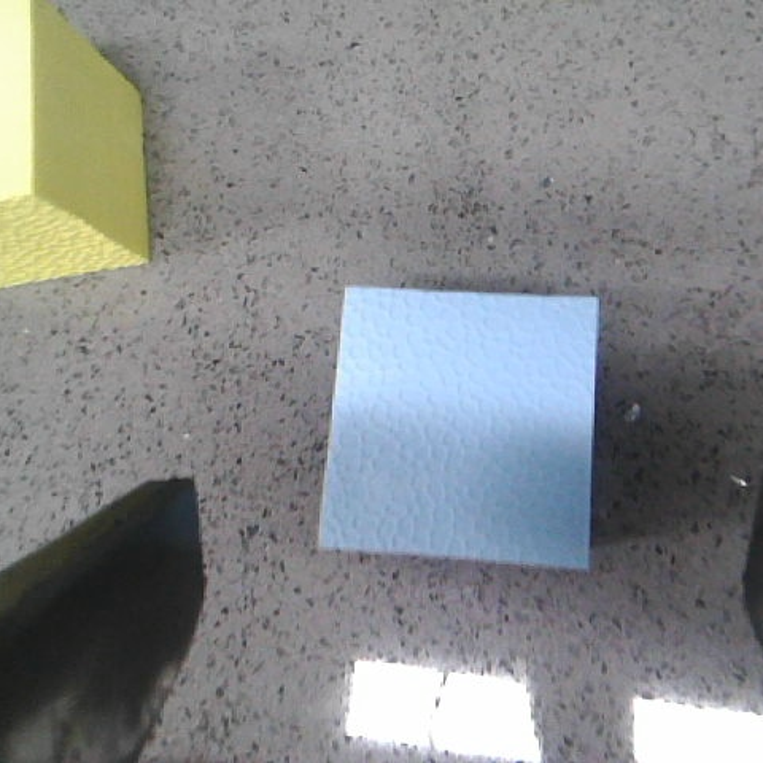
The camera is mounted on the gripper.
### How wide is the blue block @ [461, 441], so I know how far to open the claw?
Probably around 5.9 centimetres.

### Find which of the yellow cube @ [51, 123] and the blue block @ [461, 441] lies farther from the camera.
The yellow cube is deeper.

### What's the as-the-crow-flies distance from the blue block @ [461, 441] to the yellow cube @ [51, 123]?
Somewhere around 14.4 centimetres.

